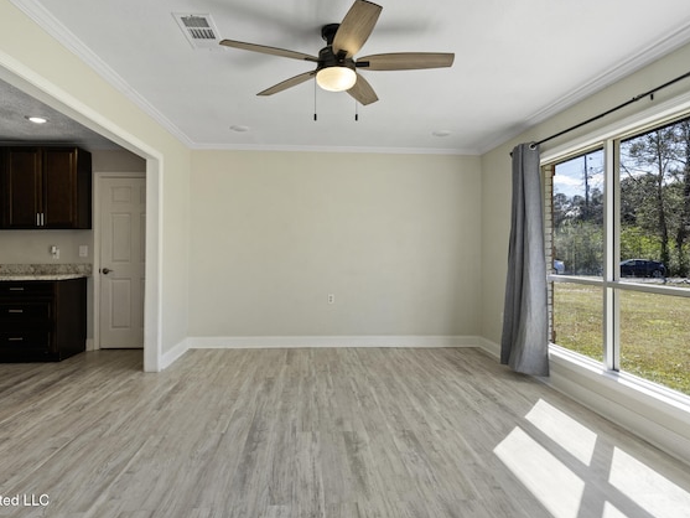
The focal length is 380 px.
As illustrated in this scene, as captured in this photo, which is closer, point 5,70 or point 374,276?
point 5,70

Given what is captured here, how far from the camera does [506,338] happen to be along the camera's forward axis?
13.1 ft

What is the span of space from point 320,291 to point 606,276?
9.98 ft

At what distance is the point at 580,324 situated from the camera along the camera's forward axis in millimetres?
3407

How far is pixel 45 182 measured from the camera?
4333mm

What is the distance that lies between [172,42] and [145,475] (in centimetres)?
260

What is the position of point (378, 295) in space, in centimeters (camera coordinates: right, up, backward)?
(43, -48, -496)

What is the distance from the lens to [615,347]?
2991 millimetres

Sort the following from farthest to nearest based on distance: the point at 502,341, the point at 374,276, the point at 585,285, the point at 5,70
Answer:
the point at 374,276, the point at 502,341, the point at 585,285, the point at 5,70

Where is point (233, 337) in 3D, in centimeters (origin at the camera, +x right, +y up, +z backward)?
(-142, -101, -480)

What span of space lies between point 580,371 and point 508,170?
2.26 meters

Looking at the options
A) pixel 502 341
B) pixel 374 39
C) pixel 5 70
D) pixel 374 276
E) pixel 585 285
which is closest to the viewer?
pixel 5 70

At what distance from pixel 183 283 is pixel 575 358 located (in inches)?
167

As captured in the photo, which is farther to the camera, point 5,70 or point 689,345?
point 689,345

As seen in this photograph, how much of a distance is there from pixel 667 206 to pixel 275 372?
11.4ft

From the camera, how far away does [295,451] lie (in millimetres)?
2296

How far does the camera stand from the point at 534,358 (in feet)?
11.8

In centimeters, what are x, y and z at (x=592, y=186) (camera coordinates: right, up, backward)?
(210, 61, -325)

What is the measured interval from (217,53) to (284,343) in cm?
336

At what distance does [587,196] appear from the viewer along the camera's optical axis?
3313 millimetres

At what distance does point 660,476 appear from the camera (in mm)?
2110

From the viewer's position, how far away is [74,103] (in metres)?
2.49

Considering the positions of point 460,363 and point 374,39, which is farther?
point 460,363
